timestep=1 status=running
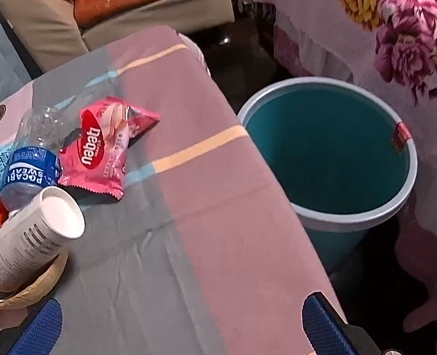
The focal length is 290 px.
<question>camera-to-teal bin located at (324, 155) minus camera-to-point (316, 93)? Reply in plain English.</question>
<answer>Something like 0.077 m.</answer>
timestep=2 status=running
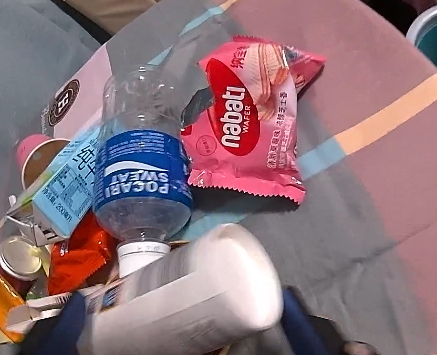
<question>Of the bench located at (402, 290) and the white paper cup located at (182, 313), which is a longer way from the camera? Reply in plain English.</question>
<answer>Farther: the bench</answer>
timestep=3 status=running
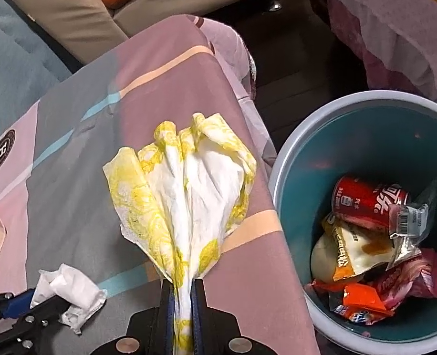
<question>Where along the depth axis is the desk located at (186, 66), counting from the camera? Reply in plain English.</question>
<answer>It's about 0.294 m away.</answer>
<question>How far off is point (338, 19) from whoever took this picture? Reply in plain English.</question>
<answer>Roughly 0.560 m from the viewpoint.</answer>
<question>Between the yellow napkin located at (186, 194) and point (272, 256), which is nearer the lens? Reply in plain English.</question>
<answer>It looks like the yellow napkin located at (186, 194) is nearer.</answer>
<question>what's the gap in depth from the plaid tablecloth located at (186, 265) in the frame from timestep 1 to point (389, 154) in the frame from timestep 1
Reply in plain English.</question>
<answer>Just about 0.145 m.</answer>
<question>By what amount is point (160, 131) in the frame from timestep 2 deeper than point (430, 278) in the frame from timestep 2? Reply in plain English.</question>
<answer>by 0.070 m</answer>
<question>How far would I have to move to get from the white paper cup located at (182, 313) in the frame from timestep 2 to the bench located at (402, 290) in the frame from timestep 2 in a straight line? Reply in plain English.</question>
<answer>Around 0.109 m.</answer>
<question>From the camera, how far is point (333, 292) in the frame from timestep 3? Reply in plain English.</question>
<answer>0.305 m.</answer>
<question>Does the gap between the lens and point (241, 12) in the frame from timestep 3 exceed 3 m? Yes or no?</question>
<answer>no</answer>
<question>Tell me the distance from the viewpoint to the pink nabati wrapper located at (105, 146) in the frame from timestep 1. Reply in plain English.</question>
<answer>I'd say 0.268 m.</answer>
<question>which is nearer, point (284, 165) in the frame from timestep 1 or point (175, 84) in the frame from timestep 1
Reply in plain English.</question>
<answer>point (175, 84) in the frame from timestep 1</answer>
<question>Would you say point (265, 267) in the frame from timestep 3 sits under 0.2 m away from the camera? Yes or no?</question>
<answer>yes</answer>
